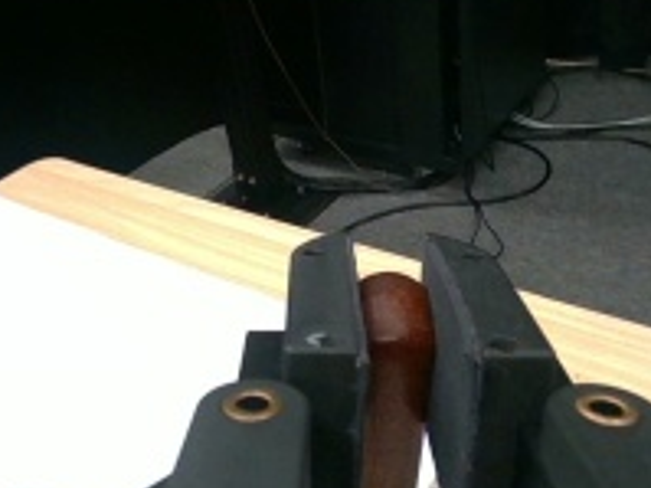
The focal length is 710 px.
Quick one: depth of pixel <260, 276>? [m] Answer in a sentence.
The camera sees pixel <260, 276> at a depth of 0.48 m.
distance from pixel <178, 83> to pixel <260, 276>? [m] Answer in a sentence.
In the real scene, pixel <178, 83> and pixel <260, 276> are separated by 1.20 m, point to point.
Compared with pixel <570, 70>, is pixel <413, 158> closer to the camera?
Yes
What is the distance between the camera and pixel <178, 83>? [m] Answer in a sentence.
Looking through the camera, pixel <178, 83> is about 1.58 m away.
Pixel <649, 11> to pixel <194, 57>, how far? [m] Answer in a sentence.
Pixel <649, 11> and pixel <194, 57> are 1.31 m apart.
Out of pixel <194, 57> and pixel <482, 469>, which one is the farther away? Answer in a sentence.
Given pixel <194, 57> and pixel <482, 469>, the farther one from the lens is pixel <194, 57>.
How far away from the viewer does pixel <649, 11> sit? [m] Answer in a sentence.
From the lens, pixel <649, 11> is about 2.02 m away.
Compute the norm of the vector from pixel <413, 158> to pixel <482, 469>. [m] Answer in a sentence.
As the crow flies, pixel <413, 158> to pixel <482, 469> is 1.63 m.
